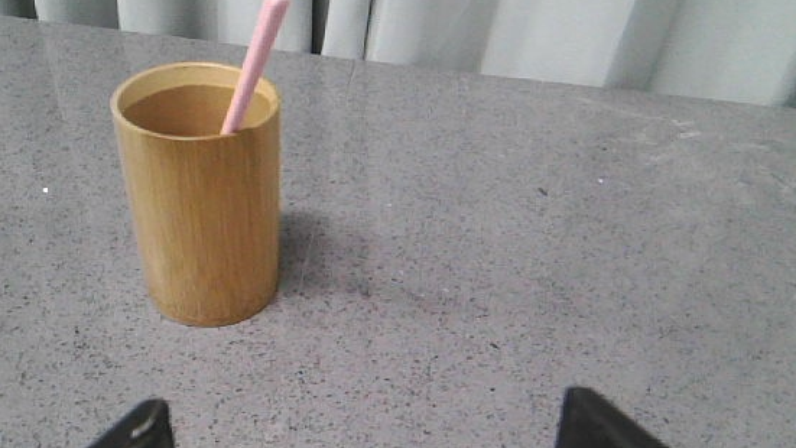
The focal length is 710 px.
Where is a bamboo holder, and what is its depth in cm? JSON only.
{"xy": [202, 188], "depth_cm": 34.6}
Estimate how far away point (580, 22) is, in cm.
66.7
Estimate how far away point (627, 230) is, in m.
0.519
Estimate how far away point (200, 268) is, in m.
0.380
